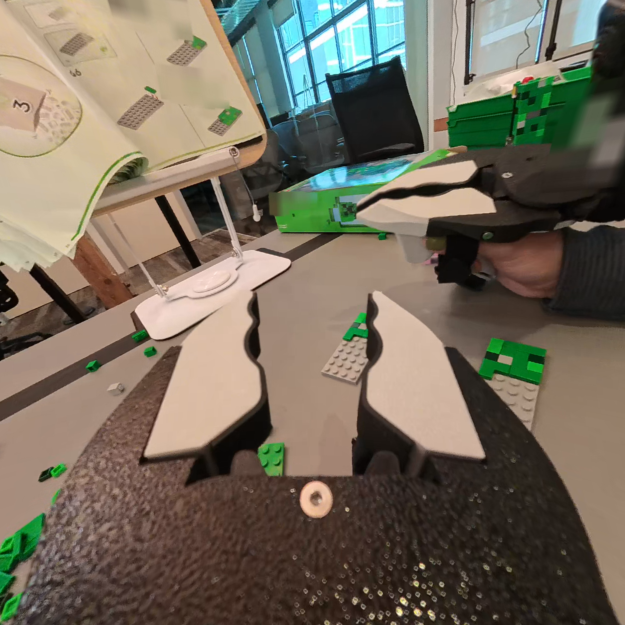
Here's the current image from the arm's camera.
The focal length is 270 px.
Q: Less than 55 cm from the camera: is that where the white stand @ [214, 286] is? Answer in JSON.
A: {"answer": true}
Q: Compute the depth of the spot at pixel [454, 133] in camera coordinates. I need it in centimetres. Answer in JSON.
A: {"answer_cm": 60.0}
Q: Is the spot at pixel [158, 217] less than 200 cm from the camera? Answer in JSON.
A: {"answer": false}
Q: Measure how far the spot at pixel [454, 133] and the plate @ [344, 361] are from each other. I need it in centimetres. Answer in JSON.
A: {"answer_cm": 64.8}
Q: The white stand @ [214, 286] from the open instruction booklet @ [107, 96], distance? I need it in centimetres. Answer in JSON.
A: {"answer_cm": 23.8}
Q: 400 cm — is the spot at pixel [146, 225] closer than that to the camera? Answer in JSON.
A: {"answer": true}
